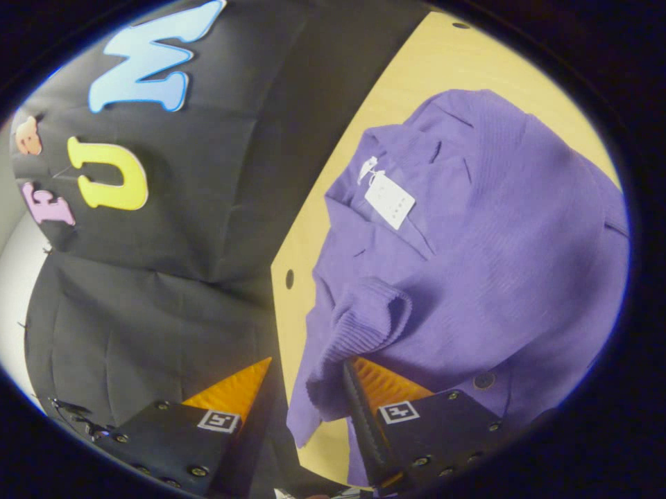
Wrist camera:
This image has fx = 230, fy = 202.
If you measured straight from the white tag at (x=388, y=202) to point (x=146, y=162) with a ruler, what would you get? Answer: 56.3 centimetres
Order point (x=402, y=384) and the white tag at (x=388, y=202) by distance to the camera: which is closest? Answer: point (x=402, y=384)
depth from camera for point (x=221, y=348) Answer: 73.8 centimetres
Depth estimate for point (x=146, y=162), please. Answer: 37.0 centimetres
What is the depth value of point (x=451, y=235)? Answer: 18.7 centimetres
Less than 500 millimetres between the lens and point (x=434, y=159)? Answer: yes
